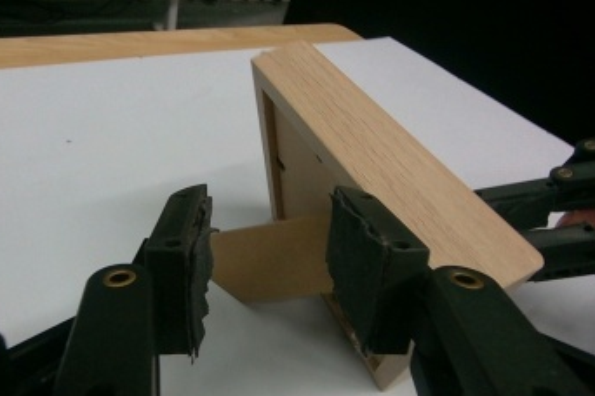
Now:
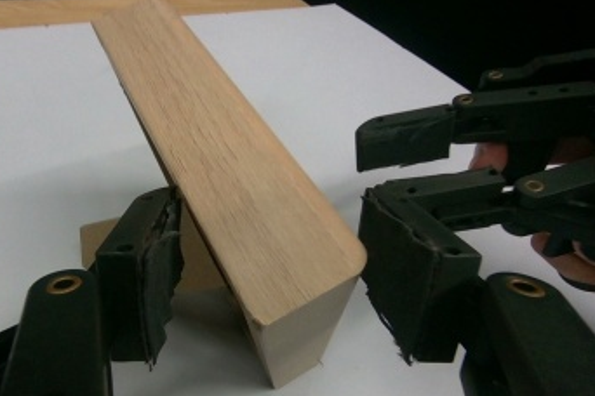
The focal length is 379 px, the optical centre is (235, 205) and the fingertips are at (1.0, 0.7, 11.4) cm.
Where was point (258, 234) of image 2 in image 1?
[446, 234]
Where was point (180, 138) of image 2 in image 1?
[358, 157]
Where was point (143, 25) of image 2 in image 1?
[300, 63]
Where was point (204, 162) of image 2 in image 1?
[382, 173]
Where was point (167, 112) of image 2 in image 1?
[342, 136]
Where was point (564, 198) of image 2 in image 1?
out of view
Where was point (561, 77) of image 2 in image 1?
out of view
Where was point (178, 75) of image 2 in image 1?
[343, 106]
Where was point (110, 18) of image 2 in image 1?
[268, 57]
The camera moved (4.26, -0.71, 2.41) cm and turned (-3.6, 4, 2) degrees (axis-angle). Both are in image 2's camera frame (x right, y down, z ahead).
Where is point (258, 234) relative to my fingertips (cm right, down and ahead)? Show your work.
In image 1: (446, 234)
Lens distortion: small
With the camera's turn undone = (446, 234) rotated by (3.6, -4, -2) degrees = (413, 203)
Shift in x = 413 - 258 = 155 px
Pixels from centre = 413 - 235 = 178 px
Depth = (focal length × move right - pixels from centre × move ahead) / shift = (379 × 4.26 - 178 × 2.41) / 155 = (1614.54 - 428.98) / 155 = 1185.56 / 155 = 7.6 cm
Right of the camera = (x - centre x) × depth / focal length = (258 - 235) × 7.6 / 379 = 0.5 cm
Down from the camera = (y - centre y) × depth / focal length = (234 - 205) × 7.6 / 379 = 0.6 cm
Offset = (right, down, depth) - fingertips = (0.5, 0.6, 7.6) - (1.0, 0.7, 11.4) = (-0.5, -0.1, -3.8) cm
Between the fingers? maybe
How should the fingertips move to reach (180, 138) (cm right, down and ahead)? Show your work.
In image 1: (358, 157)
Lens distortion: small
With the camera's turn undone = (358, 157) rotated by (3.6, -4, -2) degrees = (328, 130)
Shift in x = 328 - 180 = 148 px
Pixels from centre = 328 - 235 = 93 px
Depth = (focal length × move right - pixels from centre × move ahead) / shift = (379 × 4.26 - 93 × 2.41) / 148 = (1614.54 - 224.13) / 148 = 1390.41 / 148 = 9.4 cm
Right of the camera = (x - centre x) × depth / focal length = (180 - 235) × 9.4 / 379 = -1.4 cm
Down from the camera = (y - centre y) × depth / focal length = (138 - 205) × 9.4 / 379 = -1.7 cm
Offset = (right, down, depth) - fingertips = (-1.4, -1.7, 9.4) - (1.0, 0.7, 11.4) = (-2.4, -2.4, -2.0) cm
Between the fingers? no
